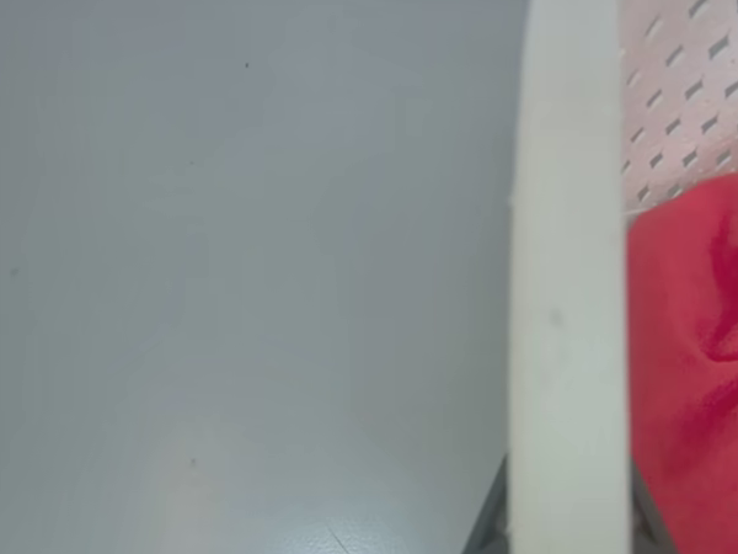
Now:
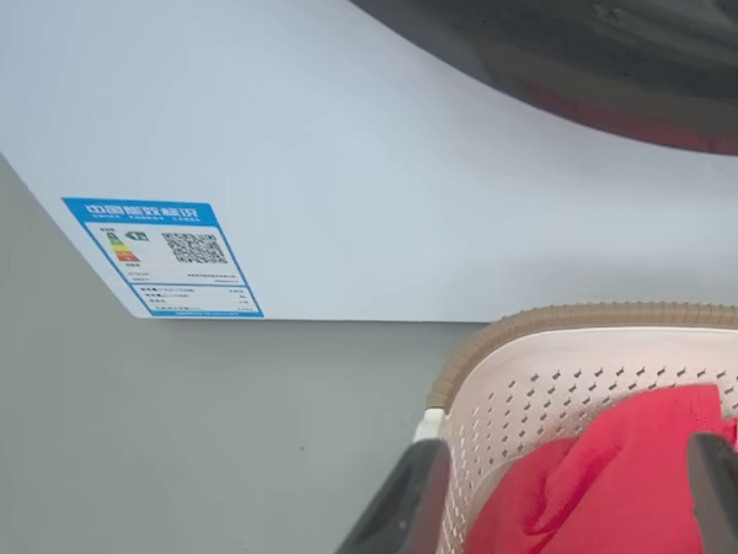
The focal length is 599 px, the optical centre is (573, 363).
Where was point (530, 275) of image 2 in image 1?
out of view
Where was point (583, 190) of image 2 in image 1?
out of view
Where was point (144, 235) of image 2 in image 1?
out of view
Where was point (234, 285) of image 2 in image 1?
out of view
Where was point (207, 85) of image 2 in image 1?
out of view
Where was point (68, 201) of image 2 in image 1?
out of view
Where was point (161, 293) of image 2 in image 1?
out of view
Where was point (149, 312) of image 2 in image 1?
out of view
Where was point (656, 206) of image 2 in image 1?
out of view
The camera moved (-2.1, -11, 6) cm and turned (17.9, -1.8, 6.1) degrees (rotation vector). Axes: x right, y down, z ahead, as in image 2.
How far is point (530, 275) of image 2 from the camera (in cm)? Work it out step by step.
Same point in image 1: out of view, so can't triangulate
Depth ≈ 37.2 cm
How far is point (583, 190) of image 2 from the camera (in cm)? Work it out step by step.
Same point in image 1: out of view, so can't triangulate
Depth ≈ 30.3 cm
